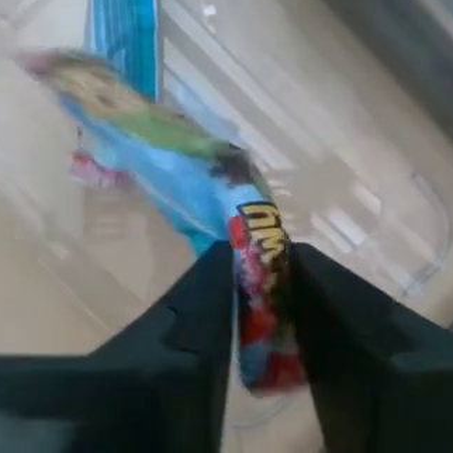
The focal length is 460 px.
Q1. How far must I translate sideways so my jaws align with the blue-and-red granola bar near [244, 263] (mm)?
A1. For the blue-and-red granola bar near [244, 263]: 5 millimetres to the left.

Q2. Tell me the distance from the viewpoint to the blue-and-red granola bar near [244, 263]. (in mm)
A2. It's 97 millimetres away.

